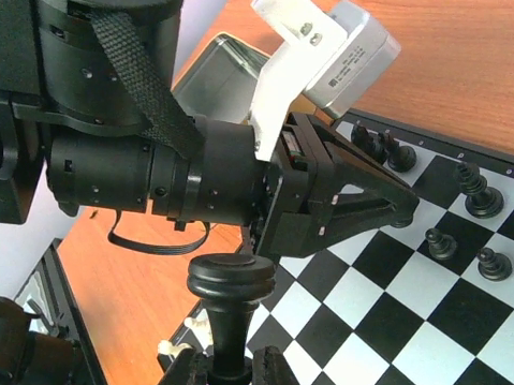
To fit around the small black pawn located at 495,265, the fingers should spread 1.7 centimetres.
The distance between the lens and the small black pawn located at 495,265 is 22.2 centimetres.
